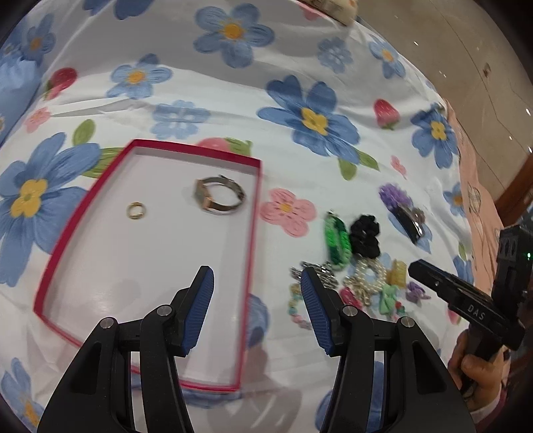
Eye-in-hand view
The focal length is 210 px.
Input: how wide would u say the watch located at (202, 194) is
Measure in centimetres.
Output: My estimate is 6.5 cm.
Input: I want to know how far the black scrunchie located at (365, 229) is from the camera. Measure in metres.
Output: Approximately 0.272 m.
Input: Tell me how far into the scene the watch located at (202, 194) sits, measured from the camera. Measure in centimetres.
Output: 24.0 cm from the camera.
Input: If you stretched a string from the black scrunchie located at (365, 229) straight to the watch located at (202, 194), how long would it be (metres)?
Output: approx 0.231 m
